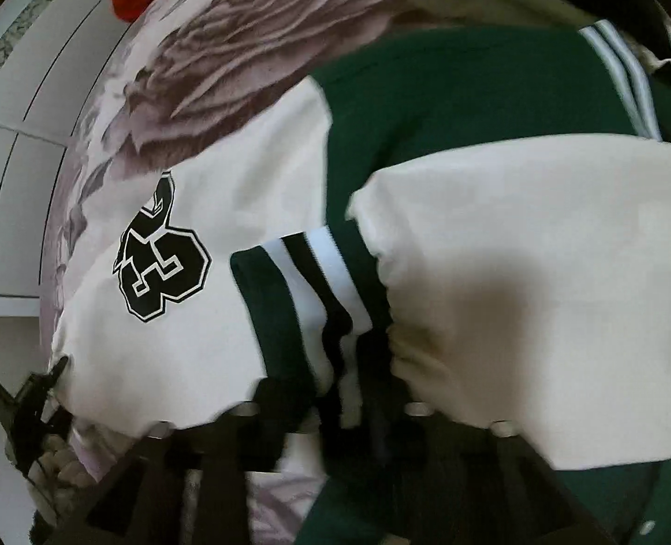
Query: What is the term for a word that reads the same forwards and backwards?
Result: Such a word is called a palindrome.
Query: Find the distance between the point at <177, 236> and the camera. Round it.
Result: about 15 cm
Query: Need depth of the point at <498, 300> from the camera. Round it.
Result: about 10 cm
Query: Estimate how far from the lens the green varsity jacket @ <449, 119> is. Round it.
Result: about 12 cm
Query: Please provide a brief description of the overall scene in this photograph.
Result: A varsity-style garment with pale sleeves and striped ribbed trim lies on fabric printed with a large flower. Dark gripper parts extend into the view from the lower edge, and pale panelled furniture or a similar surface is visible at the upper left.
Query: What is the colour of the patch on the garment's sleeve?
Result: The patch is black with white outlines.
